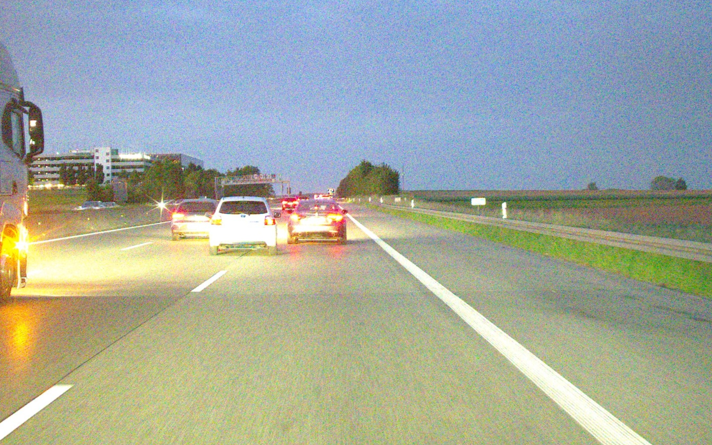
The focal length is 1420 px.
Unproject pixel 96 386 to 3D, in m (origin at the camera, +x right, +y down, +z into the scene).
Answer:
(-2.03, 1.27, 11.15)

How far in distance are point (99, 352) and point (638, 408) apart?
18.4 feet

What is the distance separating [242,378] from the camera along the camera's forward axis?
38.2 ft

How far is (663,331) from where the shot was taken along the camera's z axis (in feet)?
52.5

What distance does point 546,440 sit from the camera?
8893 millimetres

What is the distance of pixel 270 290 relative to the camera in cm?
2239

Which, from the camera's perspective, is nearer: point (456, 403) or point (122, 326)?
point (456, 403)

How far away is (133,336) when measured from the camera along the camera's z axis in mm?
14926

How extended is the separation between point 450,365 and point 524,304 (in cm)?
716

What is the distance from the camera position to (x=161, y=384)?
11.3 meters

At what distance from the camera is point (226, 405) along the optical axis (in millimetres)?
10252

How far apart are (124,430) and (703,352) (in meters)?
6.79

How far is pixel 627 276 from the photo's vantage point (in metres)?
26.4

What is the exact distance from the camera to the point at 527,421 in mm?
9664

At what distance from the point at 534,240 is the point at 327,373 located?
3037cm

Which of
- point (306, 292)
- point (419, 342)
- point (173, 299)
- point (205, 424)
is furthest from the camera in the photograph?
point (306, 292)

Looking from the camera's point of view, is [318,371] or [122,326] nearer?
[318,371]

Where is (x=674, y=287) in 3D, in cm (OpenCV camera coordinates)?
(527, 107, 2359)

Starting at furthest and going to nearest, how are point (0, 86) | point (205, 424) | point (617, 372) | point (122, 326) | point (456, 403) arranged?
point (0, 86)
point (122, 326)
point (617, 372)
point (456, 403)
point (205, 424)

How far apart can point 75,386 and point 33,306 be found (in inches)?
313

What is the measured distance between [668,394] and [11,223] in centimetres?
1078

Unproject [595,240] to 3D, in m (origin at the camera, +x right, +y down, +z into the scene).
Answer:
(5.70, 0.41, 33.92)
